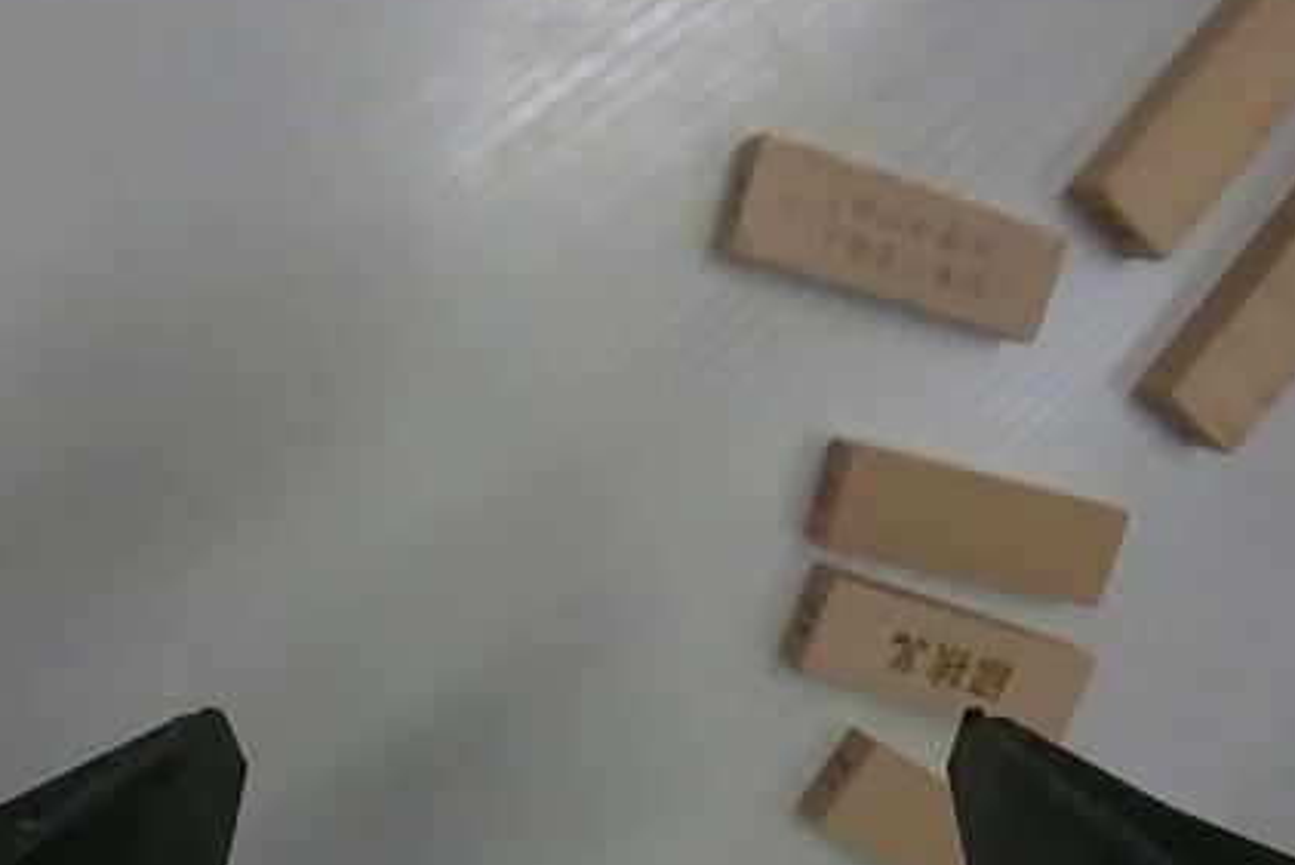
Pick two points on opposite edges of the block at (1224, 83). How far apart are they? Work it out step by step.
Physical size: about 2.8 cm
Opposite edges: (1181, 47), (1278, 128)
Size in the image = sqrt((1278 - 1181)^2 + (128 - 47)^2) = 126 px
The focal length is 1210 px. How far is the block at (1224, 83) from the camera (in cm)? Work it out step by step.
Depth = focal length * physical size / size in the image = 1210 * 2.8 / 126 = 26.9 cm
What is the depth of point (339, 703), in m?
0.274
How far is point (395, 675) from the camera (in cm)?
27.5
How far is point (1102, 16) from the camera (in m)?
0.268
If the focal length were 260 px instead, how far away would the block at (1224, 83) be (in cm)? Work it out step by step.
Depth = focal length * physical size / size in the image = 260 * 2.8 / 126 = 5.8 cm
